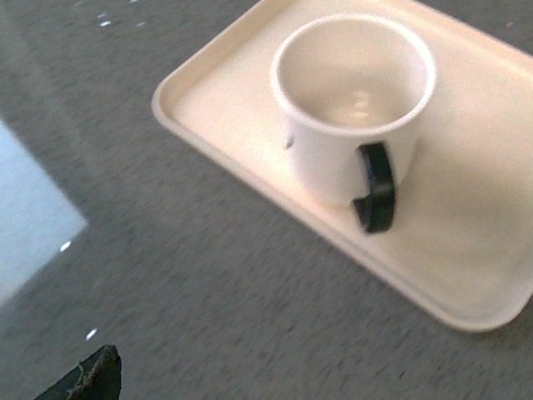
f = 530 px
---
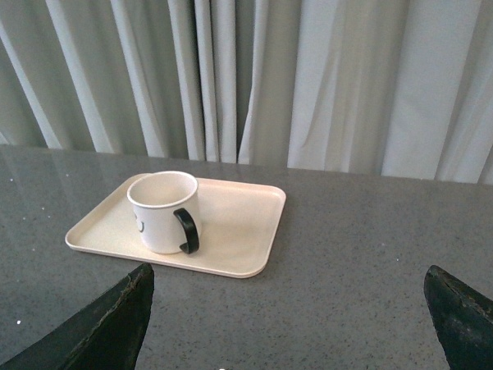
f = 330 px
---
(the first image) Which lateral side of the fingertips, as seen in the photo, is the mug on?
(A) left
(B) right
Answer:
B
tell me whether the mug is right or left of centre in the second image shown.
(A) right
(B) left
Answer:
B
